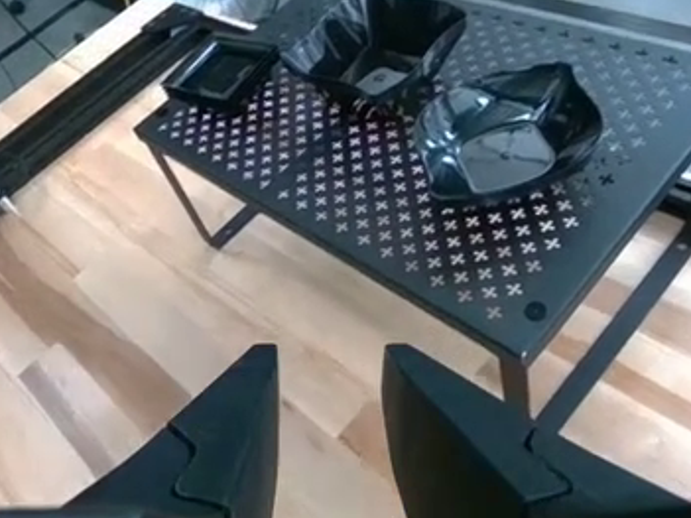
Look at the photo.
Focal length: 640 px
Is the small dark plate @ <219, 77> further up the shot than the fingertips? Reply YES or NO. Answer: YES.
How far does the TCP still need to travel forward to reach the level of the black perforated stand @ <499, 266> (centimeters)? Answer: 19.2 centimeters in the pointing direction.
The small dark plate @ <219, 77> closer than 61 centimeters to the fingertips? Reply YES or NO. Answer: YES
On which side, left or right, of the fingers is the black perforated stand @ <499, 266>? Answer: Hmm, right.
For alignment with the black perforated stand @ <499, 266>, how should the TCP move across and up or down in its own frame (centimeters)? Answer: Move the gripper 9.6 centimeters to the right and 5.7 centimeters down.
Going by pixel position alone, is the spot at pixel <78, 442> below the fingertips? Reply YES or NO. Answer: YES.
